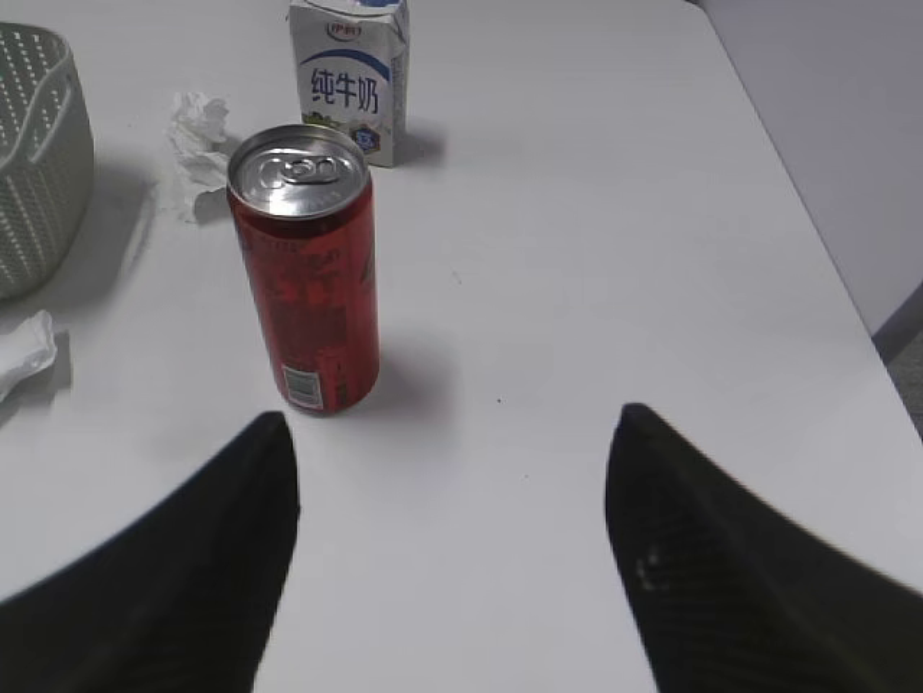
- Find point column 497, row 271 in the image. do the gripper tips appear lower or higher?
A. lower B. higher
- A
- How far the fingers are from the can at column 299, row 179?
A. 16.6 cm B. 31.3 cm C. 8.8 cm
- A
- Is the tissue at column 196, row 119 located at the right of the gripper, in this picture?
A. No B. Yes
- A
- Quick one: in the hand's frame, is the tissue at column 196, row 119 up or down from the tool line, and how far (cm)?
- 0.3 cm up
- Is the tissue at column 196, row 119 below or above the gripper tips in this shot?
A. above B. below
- A
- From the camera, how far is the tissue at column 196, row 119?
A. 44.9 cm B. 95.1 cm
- A
